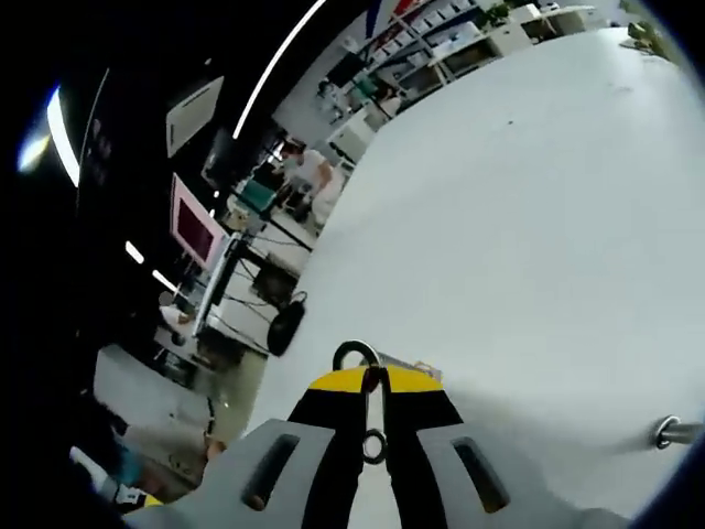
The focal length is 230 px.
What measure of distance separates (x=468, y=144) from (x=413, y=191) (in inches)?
4.97

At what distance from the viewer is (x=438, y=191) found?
0.313 m

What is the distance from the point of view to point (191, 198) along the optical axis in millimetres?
449

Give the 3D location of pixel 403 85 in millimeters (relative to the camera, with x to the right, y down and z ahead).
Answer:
(742, -3828, 3892)

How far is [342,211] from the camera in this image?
579 mm

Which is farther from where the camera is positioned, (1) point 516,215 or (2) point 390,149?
(2) point 390,149

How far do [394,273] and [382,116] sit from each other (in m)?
4.221

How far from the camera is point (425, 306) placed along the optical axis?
0.220 meters

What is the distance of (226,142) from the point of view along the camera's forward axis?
1.365 metres

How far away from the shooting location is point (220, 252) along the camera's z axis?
0.554m

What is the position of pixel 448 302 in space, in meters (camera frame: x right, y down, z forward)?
(0.073, 0.035, 0.202)

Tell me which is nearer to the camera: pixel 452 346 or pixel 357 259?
pixel 452 346

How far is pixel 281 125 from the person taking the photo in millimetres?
4417

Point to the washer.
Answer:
(354, 356)

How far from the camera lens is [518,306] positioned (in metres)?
0.149

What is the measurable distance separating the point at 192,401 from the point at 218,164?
13.595 ft

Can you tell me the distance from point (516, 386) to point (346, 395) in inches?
4.62
